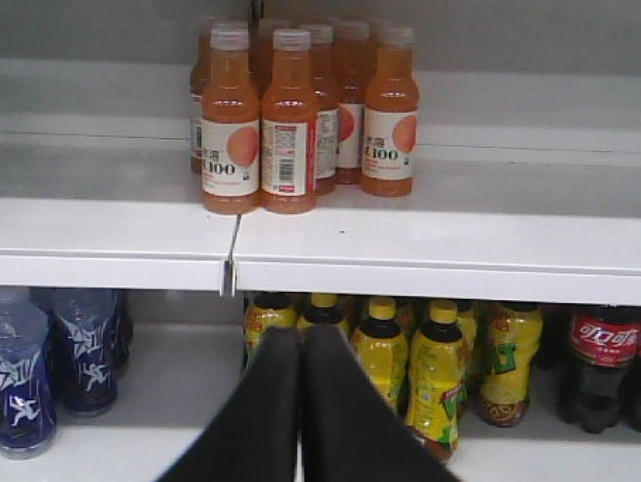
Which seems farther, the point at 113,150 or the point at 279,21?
the point at 113,150

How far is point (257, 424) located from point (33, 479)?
82.4cm

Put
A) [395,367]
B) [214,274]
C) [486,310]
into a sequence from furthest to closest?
1. [486,310]
2. [395,367]
3. [214,274]

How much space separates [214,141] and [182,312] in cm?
43.7

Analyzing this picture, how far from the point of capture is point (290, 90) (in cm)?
72.8

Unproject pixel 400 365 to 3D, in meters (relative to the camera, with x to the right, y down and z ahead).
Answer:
(0.091, 0.143, 0.811)

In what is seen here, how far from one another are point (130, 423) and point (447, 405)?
39.8 cm

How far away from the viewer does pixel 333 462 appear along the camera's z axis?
79 mm

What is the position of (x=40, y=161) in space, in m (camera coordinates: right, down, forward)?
(-0.363, -0.103, 0.891)

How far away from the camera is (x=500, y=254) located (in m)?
0.704

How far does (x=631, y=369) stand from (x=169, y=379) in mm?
609

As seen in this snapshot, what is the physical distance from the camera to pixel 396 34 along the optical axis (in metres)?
0.775

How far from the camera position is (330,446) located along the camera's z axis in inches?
3.25

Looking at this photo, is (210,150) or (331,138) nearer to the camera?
(210,150)

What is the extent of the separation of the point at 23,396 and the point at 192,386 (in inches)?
9.22

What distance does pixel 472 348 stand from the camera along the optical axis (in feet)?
2.929

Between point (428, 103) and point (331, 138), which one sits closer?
point (331, 138)

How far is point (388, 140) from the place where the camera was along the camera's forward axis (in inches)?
31.86

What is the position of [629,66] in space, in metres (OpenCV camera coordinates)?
(0.413, -0.234, 0.942)

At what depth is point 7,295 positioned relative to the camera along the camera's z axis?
76.3 centimetres

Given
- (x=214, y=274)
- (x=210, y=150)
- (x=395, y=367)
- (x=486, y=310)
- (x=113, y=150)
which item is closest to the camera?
(x=214, y=274)

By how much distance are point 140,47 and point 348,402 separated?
2.980ft

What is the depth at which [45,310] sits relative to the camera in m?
0.830
